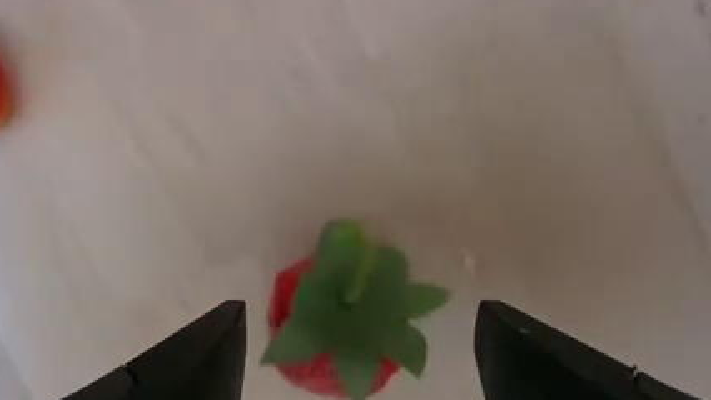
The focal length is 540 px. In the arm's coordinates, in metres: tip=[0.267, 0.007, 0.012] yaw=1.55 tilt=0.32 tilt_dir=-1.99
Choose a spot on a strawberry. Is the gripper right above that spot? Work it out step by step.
Strawberry: at (342, 322)
Spot straight below the gripper: (373, 312)
Offset right in the image ≈ -0.006 m
Offset up in the image ≈ -0.002 m
Image right, in the arm's axes = (cos(yaw), sin(yaw)) = (cos(1.55), sin(1.55)) = (0.021, 1.000)
Image up, in the arm's axes = (-sin(yaw), cos(yaw)) = (-1.000, 0.021)
Move = offset right * image right + offset up * image up = -0.006 * (0.021, 1.000) + (-0.002) * (-1.000, 0.021) = (0.002, -0.006) m
New position = tip + move = (0.267, 0.007) + (0.002, -0.006) = (0.269, 0.001) m
Distance to move = sqrt(0.002^2 + (-0.006)^2) = 0.006 m
Lined up (within 0.02 m)? 0.006 < 0.02, so yes
